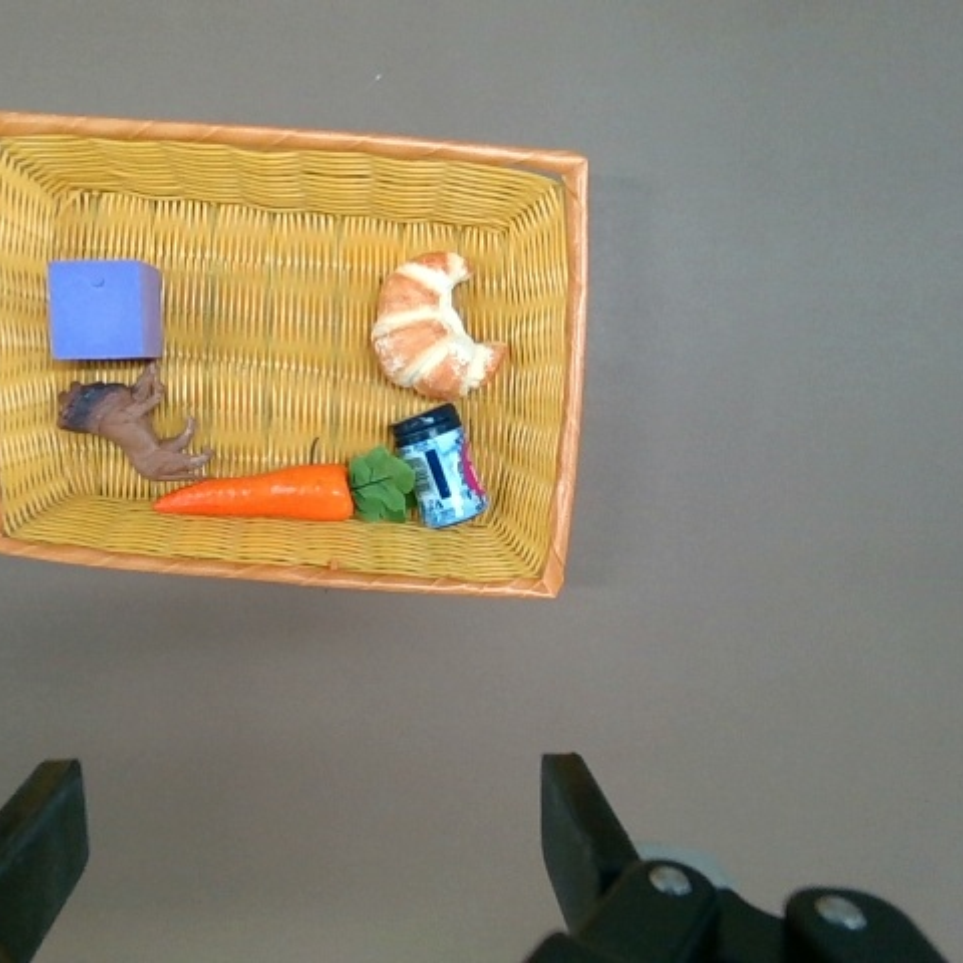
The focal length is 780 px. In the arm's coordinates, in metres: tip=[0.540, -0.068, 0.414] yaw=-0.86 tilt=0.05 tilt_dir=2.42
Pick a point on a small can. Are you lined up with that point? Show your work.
Small can: pixel (442, 468)
Spot straight below the gripper: (373, 503)
Gap right in the picture ~ 0.048 m
Gap up in the picture ~ 0.025 m
Picture right, in the arm's axes = (cos(yaw), sin(yaw)) = (cos(-0.86), sin(-0.86)) = (0.652, -0.758)
Picture up, in the arm's axes = (-sin(yaw), cos(yaw)) = (0.758, 0.652)
Move = gap right * picture right + gap up * picture up = 0.048 * (0.652, -0.758) + 0.025 * (0.758, 0.652) = (0.050, -0.020) m
Target = tip + move = (0.540, -0.068) + (0.050, -0.020) = (0.590, -0.088) m
Length of the move = sqrt(0.050**2 + (-0.020)**2) = 0.054 m
Lined up (within 0.02 m)? 0.054 >= 0.02, so no
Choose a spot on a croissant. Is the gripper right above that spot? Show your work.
Croissant: pixel (434, 328)
Spot straight below the gripper: (373, 503)
Gap right in the picture ~ 0.042 m
Gap up in the picture ~ 0.118 m
Picture right, in the arm's axes = (cos(yaw), sin(yaw)) = (cos(-0.86), sin(-0.86)) = (0.652, -0.758)
Picture up, in the arm's axes = (-sin(yaw), cos(yaw)) = (0.758, 0.652)
Move = gap right * picture right + gap up * picture up = 0.042 * (0.652, -0.758) + 0.118 * (0.758, 0.652) = (0.117, 0.045) m
Target = tip + move = (0.540, -0.068) + (0.117, 0.045) = (0.657, -0.023) m
Length of the move = sqrt(0.117**2 + 0.045**2) = 0.125 m
Lined up (within 0.02 m)? 0.125 >= 0.02, so no
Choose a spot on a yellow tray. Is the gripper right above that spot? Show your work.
Yellow tray: pixel (574, 362)
Spot straight below the gripper: (373, 503)
Gap right in the picture ~ 0.131 m
Gap up in the picture ~ 0.094 m
Picture right, in the arm's axes = (cos(yaw), sin(yaw)) = (cos(-0.86), sin(-0.86)) = (0.652, -0.758)
Picture up, in the arm's axes = (-sin(yaw), cos(yaw)) = (0.758, 0.652)
Move = gap right * picture right + gap up * picture up = 0.131 * (0.652, -0.758) + 0.094 * (0.758, 0.652) = (0.157, -0.038) m
Target = tip + move = (0.540, -0.068) + (0.157, -0.038) = (0.697, -0.106) m
Length of the move = sqrt(0.157**2 + (-0.038)**2) = 0.162 m
Lined up (within 0.02 m)? 0.162 >= 0.02, so no
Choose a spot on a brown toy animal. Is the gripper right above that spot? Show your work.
Brown toy animal: pixel (127, 422)
Spot straight below the gripper: (373, 503)
Gap right in the picture ~ -0.170 m
Gap up in the picture ~ 0.058 m
Picture right, in the arm's axes = (cos(yaw), sin(yaw)) = (cos(-0.86), sin(-0.86)) = (0.652, -0.758)
Picture up, in the arm's axes = (-sin(yaw), cos(yaw)) = (0.758, 0.652)
Move = gap right * picture right + gap up * picture up = -0.170 * (0.652, -0.758) + 0.058 * (0.758, 0.652) = (-0.067, 0.167) m
Target = tip + move = (0.540, -0.068) + (-0.067, 0.167) = (0.473, 0.099) m
Length of the move = sqrt((-0.067)**2 + 0.167**2) = 0.180 m
Lined up (within 0.02 m)? 0.180 >= 0.02, so no
